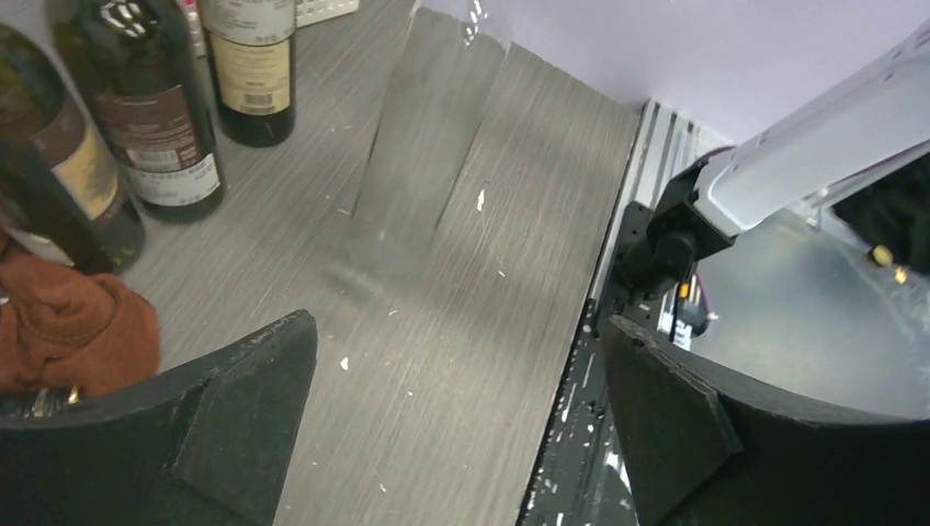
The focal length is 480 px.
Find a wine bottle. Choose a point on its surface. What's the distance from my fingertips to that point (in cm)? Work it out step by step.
Where the fingertips would meet: at (456, 322), depth ≈ 14.9 cm
Wine bottle: at (250, 26), depth ≈ 35.4 cm
Ahead = object depth - fingertip depth = 35.4 - 14.9 = 20.5 cm
Right of the fingertips ≈ -15.9 cm
Down from the fingertips ≈ -19.8 cm
Distance = √(ahead² + right² + down²) = √(20.5² + (-15.9)² + (-19.8)²) = 32.6 cm
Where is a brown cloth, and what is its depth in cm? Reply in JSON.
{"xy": [79, 323], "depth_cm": 33.3}
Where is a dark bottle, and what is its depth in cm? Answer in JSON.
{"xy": [121, 37], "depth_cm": 26.5}
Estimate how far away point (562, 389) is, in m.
0.47
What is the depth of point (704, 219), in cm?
41.3
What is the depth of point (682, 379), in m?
0.09
